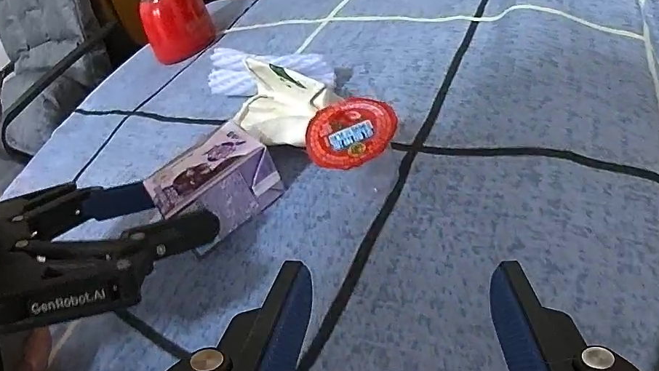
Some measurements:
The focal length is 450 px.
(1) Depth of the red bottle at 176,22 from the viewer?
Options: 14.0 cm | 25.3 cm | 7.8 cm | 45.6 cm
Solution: 45.6 cm
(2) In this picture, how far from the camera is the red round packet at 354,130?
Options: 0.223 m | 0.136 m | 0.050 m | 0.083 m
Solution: 0.223 m
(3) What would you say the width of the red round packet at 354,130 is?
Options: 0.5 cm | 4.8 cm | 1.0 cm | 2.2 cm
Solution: 4.8 cm
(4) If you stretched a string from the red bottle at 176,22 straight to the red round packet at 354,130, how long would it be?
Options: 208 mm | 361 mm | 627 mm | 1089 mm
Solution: 361 mm
